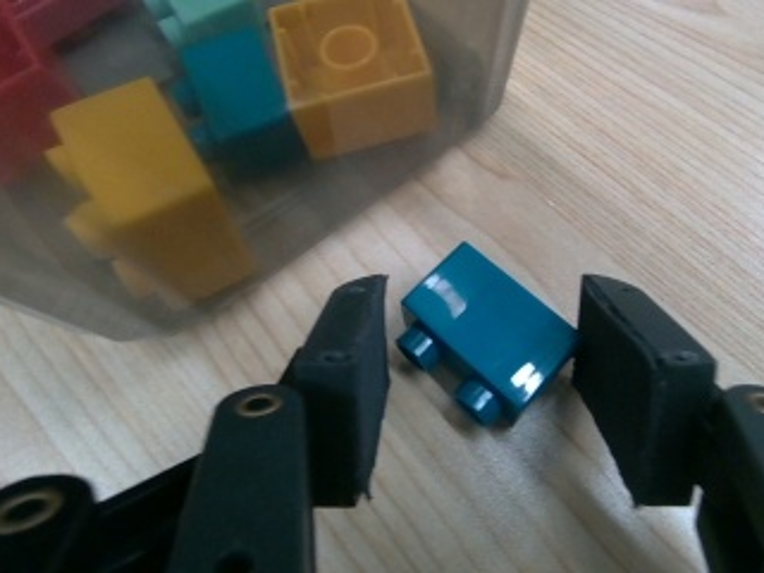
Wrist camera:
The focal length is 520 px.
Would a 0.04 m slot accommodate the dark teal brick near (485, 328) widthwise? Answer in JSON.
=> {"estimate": true}
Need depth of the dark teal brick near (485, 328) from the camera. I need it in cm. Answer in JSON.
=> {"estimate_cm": 8.8}
